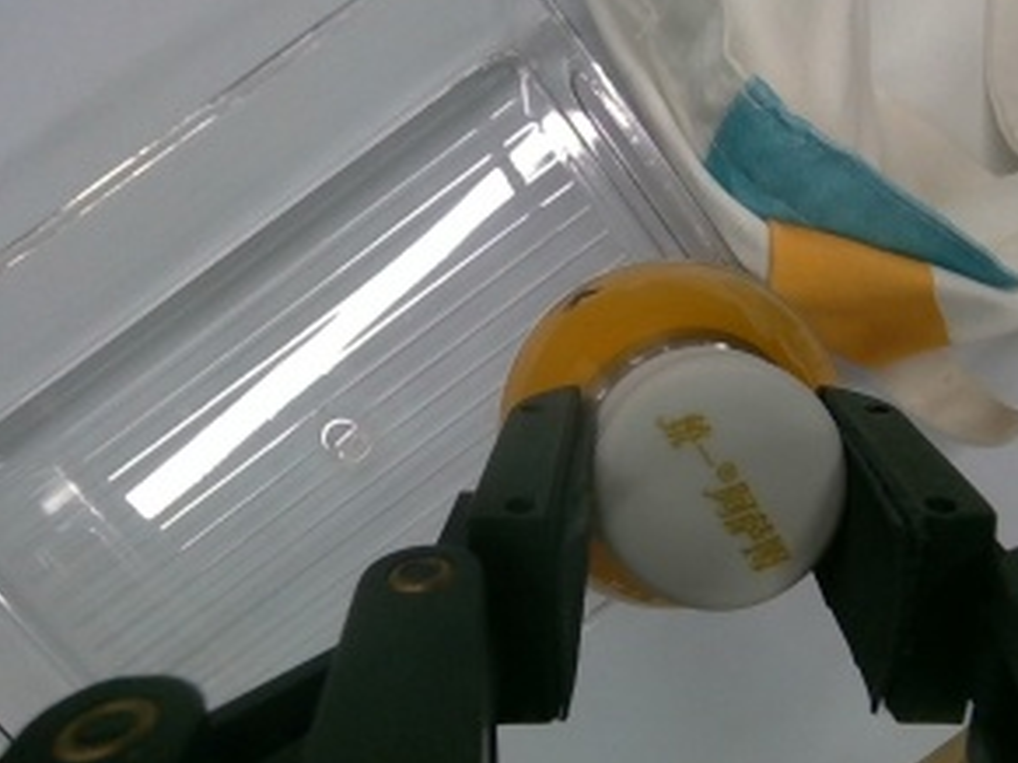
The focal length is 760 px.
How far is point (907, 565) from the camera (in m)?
0.076
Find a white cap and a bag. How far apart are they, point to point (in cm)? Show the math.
White cap: at (715, 432), depth ≈ 9.0 cm
Bag: at (963, 148), depth ≈ 25.8 cm
Gap in the image plane ≈ 13.9 cm
Depth gap = 25.8 − 9.0 = 16.8 cm
Straight-line distance = √(gap in the image plane² + depth gap²) = √(13.9² + 16.8²) = 21.8 cm
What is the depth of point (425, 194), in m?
0.255
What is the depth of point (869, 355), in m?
0.232
